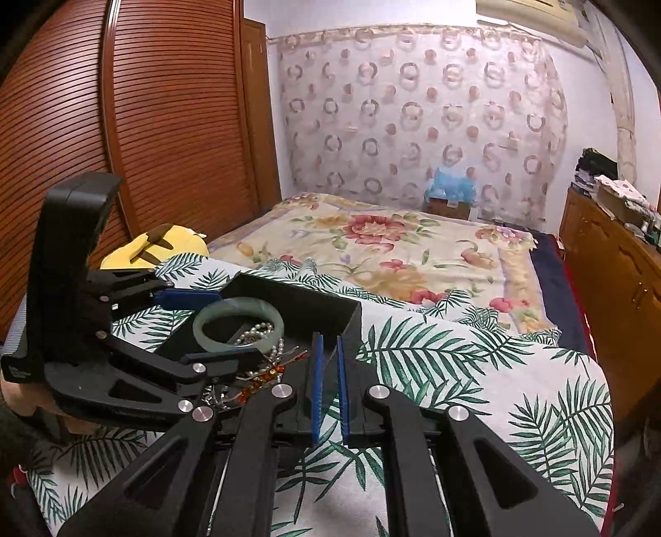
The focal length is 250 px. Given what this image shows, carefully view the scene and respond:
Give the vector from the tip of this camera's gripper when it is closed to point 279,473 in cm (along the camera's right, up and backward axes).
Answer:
(-3.5, -9.7, -0.6)

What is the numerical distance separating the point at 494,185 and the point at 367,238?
126.9 cm

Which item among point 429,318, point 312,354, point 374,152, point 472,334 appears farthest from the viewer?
point 374,152

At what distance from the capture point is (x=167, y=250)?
0.621 m

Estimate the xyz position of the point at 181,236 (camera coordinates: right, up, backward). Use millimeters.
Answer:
(-438, 126, -657)

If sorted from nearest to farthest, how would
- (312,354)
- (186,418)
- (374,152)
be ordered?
(186,418) → (312,354) → (374,152)

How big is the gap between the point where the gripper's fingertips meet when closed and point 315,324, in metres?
0.090

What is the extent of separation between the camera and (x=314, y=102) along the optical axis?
5.681 ft

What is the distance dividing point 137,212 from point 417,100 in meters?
1.849

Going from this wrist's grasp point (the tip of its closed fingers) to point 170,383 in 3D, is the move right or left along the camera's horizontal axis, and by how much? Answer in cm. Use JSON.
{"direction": "left", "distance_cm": 8.1}

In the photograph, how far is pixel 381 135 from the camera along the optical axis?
66.74 inches

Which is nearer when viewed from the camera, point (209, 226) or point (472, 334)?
point (472, 334)

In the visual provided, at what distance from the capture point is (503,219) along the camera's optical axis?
1.560m

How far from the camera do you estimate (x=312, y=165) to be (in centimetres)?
207.2

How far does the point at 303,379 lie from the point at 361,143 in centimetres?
204.9

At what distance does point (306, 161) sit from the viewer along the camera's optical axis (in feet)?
6.793

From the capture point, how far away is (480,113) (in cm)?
127.6

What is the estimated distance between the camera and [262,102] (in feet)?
5.503

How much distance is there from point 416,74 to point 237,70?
4.076ft

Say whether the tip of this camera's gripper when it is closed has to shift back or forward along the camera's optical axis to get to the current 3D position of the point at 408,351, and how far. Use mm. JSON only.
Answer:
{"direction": "forward", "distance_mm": 86}

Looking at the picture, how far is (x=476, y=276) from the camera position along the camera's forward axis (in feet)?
2.495

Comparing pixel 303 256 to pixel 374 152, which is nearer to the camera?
pixel 303 256

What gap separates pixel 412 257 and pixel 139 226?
3.357 ft

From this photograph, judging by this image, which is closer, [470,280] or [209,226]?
[470,280]

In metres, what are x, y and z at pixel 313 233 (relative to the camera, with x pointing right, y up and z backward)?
(-0.066, 0.198, -1.091)

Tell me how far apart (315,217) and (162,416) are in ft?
3.848

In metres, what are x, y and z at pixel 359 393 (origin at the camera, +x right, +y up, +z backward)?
(0.010, -0.039, -0.079)
